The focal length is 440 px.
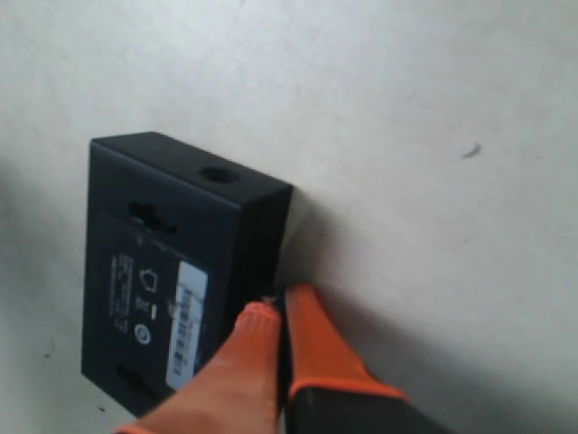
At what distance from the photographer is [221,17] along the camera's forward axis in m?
0.117

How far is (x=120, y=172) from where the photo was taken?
0.362 feet

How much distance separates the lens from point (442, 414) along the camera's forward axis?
0.361ft

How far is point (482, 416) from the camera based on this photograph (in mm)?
105

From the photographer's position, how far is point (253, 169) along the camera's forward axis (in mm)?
122

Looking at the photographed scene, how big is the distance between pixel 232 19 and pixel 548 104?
7.6cm

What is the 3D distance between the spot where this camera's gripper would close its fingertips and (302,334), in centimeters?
3.2

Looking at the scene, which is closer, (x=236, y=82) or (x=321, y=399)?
(x=321, y=399)

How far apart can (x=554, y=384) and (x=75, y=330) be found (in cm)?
17.5

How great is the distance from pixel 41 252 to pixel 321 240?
13.6 centimetres

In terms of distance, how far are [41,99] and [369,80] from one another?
12.9cm

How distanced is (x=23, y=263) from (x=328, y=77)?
169 mm

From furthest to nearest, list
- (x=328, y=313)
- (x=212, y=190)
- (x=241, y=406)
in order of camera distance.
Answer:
(x=328, y=313), (x=212, y=190), (x=241, y=406)

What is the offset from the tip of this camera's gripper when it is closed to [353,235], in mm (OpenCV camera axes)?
(17, -23, -9)

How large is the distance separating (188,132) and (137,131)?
0.069 ft

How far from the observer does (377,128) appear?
10.2 cm

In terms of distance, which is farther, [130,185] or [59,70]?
[59,70]

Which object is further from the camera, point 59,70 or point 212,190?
point 59,70

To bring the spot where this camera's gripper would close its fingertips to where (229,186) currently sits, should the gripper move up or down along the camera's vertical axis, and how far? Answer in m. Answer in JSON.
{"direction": "up", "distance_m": 0.035}

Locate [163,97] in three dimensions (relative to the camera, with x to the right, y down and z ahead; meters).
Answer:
(-0.037, -0.031, 0.134)

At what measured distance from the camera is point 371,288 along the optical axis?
11.2 centimetres

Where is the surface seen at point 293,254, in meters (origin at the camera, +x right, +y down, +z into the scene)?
(0.002, 0.015, 0.122)

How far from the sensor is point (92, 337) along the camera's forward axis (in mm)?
136

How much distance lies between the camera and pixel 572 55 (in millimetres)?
80

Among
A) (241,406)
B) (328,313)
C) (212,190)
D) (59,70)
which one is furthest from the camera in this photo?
(59,70)

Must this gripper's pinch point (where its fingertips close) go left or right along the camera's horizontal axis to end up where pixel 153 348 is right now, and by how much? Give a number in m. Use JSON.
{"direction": "left", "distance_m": 0.036}

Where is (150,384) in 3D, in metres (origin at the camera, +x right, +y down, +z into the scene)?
(-0.038, 0.051, 0.124)
